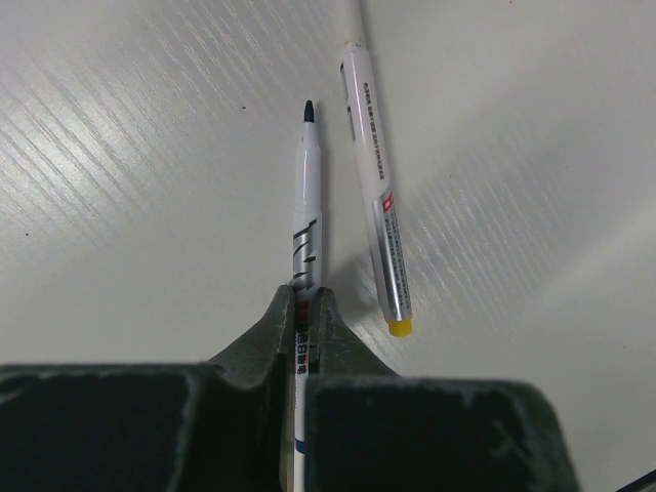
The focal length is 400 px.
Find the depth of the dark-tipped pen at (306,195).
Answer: About 14 cm.
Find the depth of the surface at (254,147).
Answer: About 13 cm.
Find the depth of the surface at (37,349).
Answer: About 15 cm.
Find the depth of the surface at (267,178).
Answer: About 14 cm.
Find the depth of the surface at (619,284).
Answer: About 16 cm.
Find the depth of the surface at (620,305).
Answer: About 16 cm.
